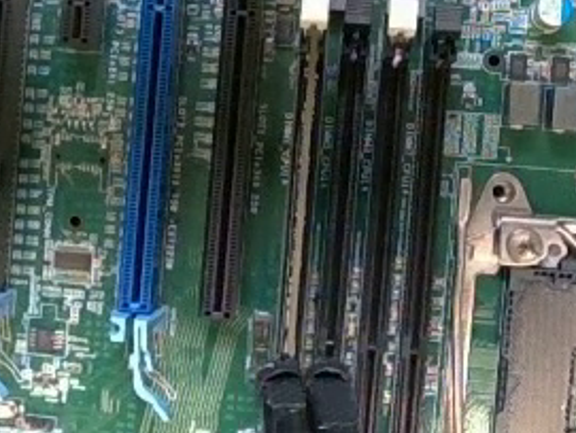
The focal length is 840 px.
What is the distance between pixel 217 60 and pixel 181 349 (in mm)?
74

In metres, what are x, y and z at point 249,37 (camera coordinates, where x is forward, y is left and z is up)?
(0.202, 0.009, 0.044)

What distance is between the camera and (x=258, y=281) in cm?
21.3

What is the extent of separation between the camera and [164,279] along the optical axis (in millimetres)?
214

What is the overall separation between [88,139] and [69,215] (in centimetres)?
2.0

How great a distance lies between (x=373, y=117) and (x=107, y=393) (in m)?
0.098

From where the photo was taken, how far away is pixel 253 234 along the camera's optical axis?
0.696 feet

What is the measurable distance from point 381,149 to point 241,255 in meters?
0.044

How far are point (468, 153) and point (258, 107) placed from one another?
5.3 cm

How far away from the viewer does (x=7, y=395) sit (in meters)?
0.218

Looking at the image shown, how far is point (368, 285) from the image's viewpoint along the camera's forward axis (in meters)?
0.210

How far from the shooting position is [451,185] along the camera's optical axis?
8.26 inches

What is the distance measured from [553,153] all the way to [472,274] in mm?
36

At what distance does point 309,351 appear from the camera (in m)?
0.212

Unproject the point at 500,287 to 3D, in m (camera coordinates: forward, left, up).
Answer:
(0.211, -0.052, -0.017)

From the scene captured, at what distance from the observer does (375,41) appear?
0.679 ft

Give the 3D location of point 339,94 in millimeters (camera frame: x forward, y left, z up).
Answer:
(207, -12, 30)

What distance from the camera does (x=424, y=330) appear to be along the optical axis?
20.9 centimetres
